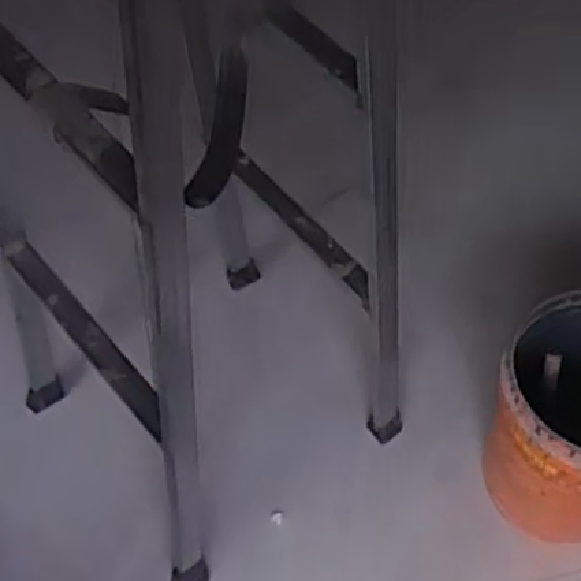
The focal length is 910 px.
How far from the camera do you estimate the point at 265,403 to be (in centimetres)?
175.5

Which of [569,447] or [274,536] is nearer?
[569,447]

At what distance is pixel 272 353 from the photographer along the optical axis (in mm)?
1778

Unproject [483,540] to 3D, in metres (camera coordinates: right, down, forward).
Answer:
(0.325, 0.423, 1.505)

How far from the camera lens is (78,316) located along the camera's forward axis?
1.26m

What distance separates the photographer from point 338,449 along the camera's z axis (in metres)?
1.65

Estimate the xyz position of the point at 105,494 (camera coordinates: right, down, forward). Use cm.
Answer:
(-30.7, 34.1, 154.9)

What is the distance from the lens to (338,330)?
1729mm

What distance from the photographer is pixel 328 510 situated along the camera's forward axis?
1597 mm

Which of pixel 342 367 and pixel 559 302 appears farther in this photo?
pixel 342 367

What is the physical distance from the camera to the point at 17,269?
1.31 m

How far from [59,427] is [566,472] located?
33.76 inches

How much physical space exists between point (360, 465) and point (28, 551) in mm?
568

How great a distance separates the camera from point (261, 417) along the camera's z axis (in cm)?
174.6

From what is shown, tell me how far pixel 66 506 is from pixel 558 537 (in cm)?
82.3

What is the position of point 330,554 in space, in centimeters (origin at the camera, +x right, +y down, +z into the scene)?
(6.8, 44.8, 153.6)

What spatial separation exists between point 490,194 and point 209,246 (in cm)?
61.4

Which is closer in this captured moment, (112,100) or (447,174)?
(112,100)

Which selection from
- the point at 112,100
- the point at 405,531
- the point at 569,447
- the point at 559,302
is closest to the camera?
the point at 112,100

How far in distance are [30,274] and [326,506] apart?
2.159 ft

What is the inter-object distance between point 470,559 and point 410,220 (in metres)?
0.64

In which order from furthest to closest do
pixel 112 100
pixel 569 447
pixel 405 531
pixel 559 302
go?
pixel 405 531
pixel 559 302
pixel 569 447
pixel 112 100

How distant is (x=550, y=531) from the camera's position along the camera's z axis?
1.49 metres
